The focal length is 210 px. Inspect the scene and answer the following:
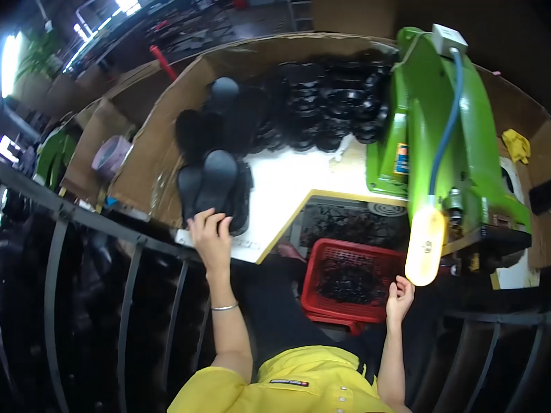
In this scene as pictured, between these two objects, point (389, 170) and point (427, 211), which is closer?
point (427, 211)

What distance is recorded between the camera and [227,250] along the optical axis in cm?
39.9

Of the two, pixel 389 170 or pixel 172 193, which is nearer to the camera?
pixel 389 170

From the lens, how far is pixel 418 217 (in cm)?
17.4

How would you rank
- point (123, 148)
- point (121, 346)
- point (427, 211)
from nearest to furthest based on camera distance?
point (427, 211) → point (121, 346) → point (123, 148)

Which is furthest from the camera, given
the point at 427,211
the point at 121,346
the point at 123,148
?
the point at 123,148

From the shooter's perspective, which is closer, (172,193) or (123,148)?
(172,193)

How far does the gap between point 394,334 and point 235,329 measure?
0.362 m

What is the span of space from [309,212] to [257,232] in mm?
859

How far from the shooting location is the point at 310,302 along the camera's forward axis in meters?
1.012

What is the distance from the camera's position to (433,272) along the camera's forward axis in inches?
6.19

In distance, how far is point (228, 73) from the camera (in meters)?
0.627

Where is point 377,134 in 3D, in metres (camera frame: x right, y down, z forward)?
(0.262, -0.187, 0.480)

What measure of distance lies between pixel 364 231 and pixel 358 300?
426mm

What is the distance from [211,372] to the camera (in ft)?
0.770

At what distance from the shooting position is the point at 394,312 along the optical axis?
0.391 metres

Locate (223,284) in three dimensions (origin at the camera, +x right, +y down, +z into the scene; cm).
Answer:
(-10.1, 15.0, 38.5)

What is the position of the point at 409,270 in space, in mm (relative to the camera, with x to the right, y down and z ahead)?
(134, 64, 174)

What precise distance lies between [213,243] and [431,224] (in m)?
0.342

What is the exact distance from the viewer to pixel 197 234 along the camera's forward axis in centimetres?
39.0

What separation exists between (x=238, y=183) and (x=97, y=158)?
2.664 ft

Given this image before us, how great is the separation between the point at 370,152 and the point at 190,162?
1.607ft

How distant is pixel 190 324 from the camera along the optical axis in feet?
2.536
